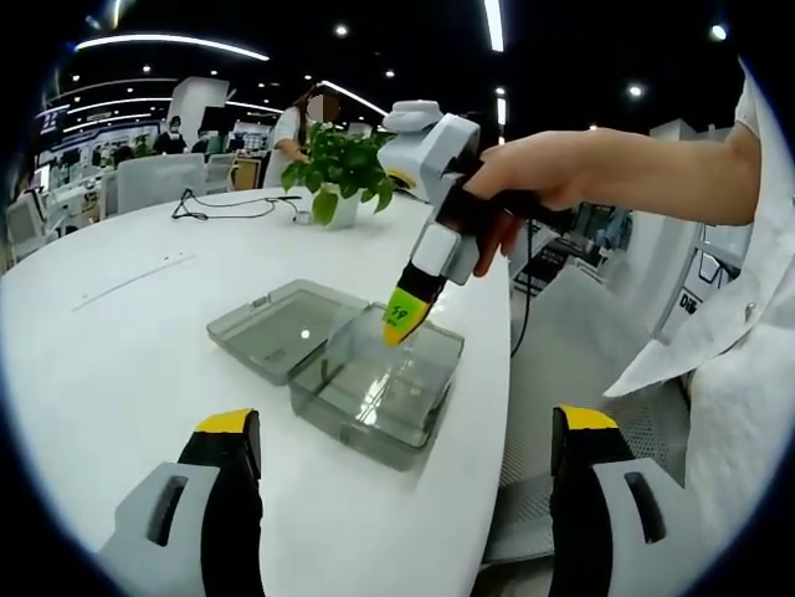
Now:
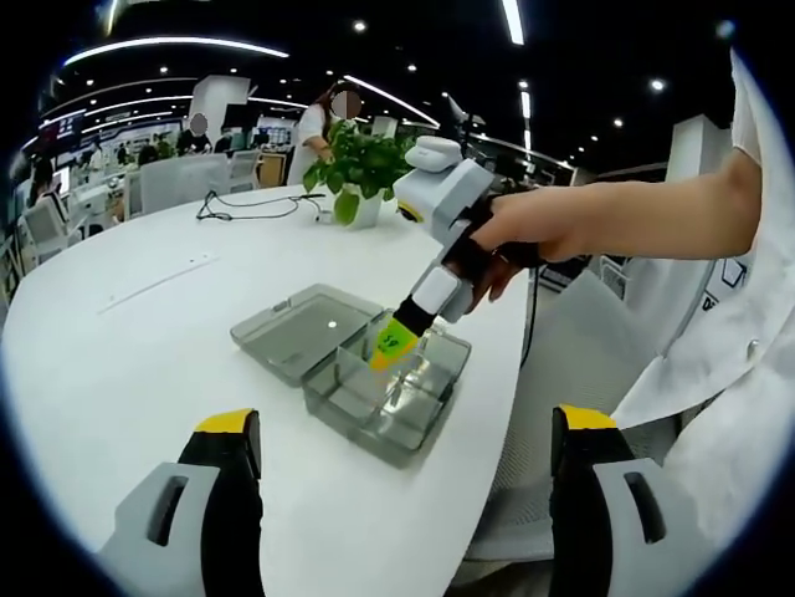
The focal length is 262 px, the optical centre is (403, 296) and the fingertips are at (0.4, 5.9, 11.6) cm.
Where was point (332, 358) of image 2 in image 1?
[318, 354]
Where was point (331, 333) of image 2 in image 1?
[315, 329]
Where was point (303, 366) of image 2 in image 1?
[288, 363]
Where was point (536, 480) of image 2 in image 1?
[533, 477]
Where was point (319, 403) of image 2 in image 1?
[307, 401]
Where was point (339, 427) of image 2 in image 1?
[330, 427]
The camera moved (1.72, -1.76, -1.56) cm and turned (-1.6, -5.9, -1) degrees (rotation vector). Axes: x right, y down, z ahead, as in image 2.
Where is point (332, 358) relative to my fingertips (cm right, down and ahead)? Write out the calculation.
In image 1: (318, 354)
Lens distortion: small
Corrected for the turn = (318, 354) rotated by (1.6, 5.9, 1) degrees = (346, 344)
Parallax in x = 346 - 332 = 14 px
Pixels from centre = 346 - 403 = -57 px
Depth = (focal length * move right - pixels from centre * move ahead) / parallax = (262 * 1.72 - (-57) * (-1.56)) / 14 = (450.64 - 88.92) / 14 = 361.72 / 14 = 25.8 cm
Right of the camera ~ -7.4 cm
Down from the camera ~ 6.4 cm
Offset = (right, down, depth) - fingertips = (-7.4, 6.4, 25.8) - (0.4, 5.9, 11.6) = (-7.8, 0.5, 14.2) cm
Would the fingertips close on that exact spot? no
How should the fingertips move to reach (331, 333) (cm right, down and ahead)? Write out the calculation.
In image 1: (315, 329)
Lens distortion: small
Corrected for the turn = (315, 329) rotated by (1.6, 5.9, 1) degrees = (344, 319)
Parallax in y = 319 - 333 = -14 px
Pixels from centre = 319 - 296 = 23 px
Depth = (focal length * move down - pixels from centre * move ahead) / parallax = (262 * (-1.76) - 23 * (-1.56)) / (-14) = (-461.12 - (-35.88)) / (-14) = -425.24 / (-14) = 30.4 cm
Right of the camera ~ -8.7 cm
Down from the camera ~ 4.4 cm
Offset = (right, down, depth) - fingertips = (-8.7, 4.4, 30.4) - (0.4, 5.9, 11.6) = (-9.1, -1.5, 18.8) cm
Would the fingertips close on that exact spot? no
